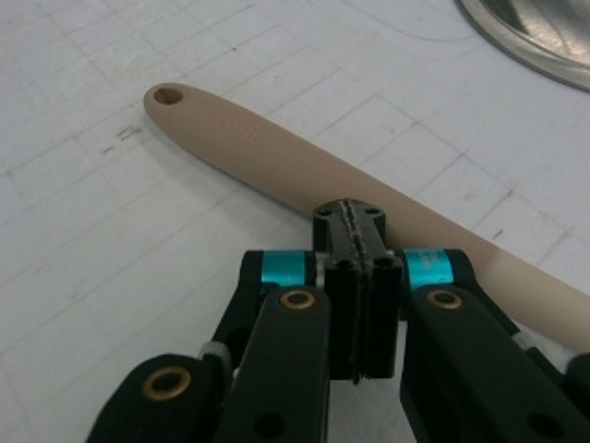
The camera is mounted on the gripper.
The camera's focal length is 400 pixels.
Quick one: depth of the spot at (131,357)? Roughly is fine. Answer: I'd estimate 104mm.
Find the distance between the spatula handle at (264,139) and the camera. Roughly is fine. Answer: Maybe 113mm.
Camera-to-spot at (142,104) range? Roughly is fine. Answer: 150mm.
How far away from the viewer does the spot at (24,407) sit? Roughly is fine. Answer: Roughly 99mm.
Tell me how far it is between the spatula handle at (264,139) and the spot at (24,407). Roughly is fine. Answer: 91mm
